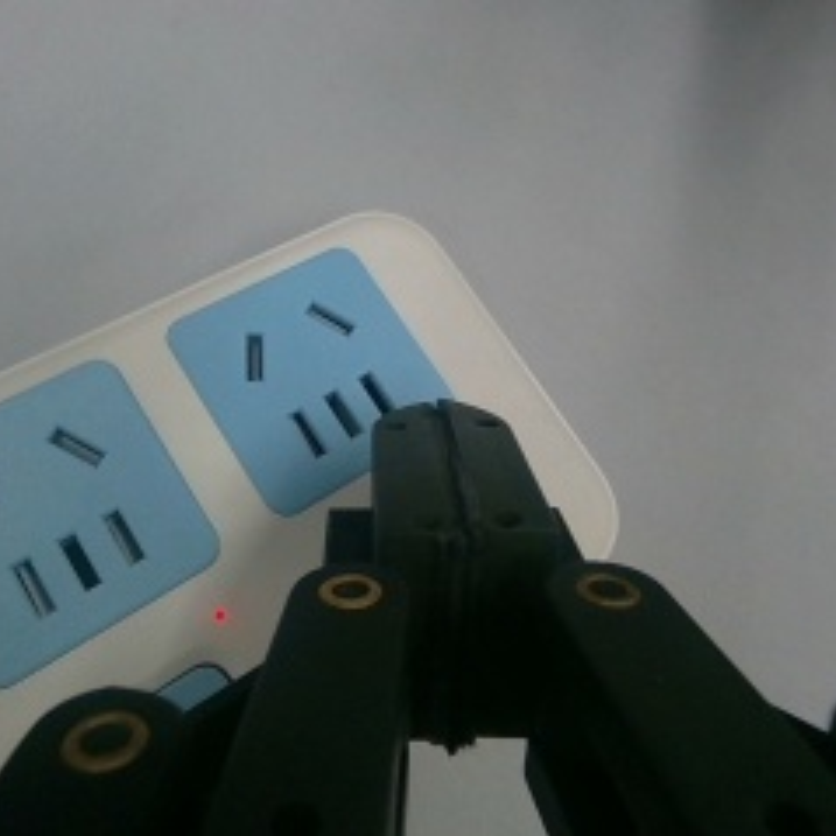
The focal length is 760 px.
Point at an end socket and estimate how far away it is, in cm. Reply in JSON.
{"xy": [309, 372], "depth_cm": 11.5}
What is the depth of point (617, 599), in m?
0.067
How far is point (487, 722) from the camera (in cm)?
7.5
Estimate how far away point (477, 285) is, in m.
0.161
